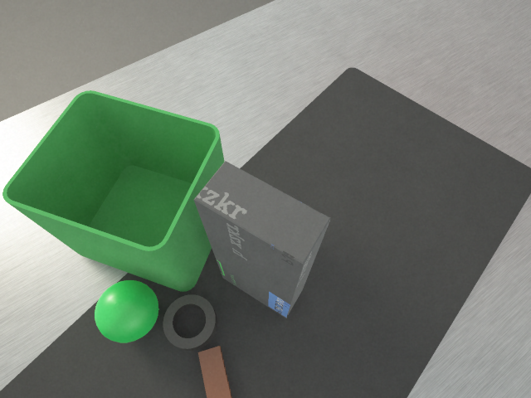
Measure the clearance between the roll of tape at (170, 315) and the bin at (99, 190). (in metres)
0.01 metres

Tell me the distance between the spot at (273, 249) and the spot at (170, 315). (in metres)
0.19 metres

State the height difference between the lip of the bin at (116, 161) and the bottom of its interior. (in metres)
0.12 metres

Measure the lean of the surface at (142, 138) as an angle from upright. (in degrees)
0 degrees

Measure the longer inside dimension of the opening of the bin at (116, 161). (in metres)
0.14 metres

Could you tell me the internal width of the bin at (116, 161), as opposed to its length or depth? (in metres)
0.12 metres

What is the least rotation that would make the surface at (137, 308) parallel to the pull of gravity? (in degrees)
53 degrees

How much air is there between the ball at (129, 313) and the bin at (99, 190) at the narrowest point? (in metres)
0.01 metres

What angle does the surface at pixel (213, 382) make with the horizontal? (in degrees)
0 degrees

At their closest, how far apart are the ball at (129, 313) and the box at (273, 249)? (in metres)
0.07 metres

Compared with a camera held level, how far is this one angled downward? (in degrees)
62 degrees

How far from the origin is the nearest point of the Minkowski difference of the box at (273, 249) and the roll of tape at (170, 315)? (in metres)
0.03 metres

